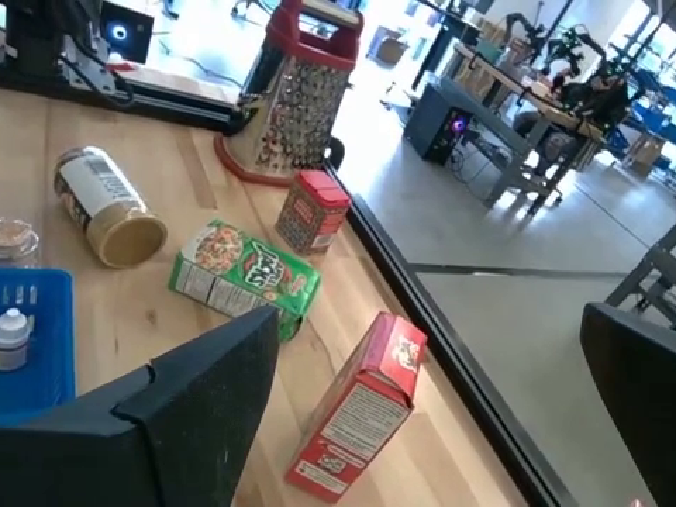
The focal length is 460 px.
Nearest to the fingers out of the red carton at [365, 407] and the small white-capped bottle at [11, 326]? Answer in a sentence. Between the red carton at [365, 407] and the small white-capped bottle at [11, 326], the closer to the fingers is the red carton.
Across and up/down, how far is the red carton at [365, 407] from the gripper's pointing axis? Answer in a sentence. Aligning the claw with the red carton at [365, 407] in the tool frame takes 3.2 cm left and 13.7 cm down.
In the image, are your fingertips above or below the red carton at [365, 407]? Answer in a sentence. In the image, the fingertips are above the red carton at [365, 407].
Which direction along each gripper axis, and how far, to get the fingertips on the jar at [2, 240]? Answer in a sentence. The hand-frame displacement from the fingertips to the jar at [2, 240] is 28.5 cm left, 4.8 cm down and 19.8 cm forward.
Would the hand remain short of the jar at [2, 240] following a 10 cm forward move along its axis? Yes
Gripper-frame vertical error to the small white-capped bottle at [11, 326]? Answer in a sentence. The up/down move of the end effector in its own frame that lines it up with the small white-capped bottle at [11, 326] is 8.9 cm down.
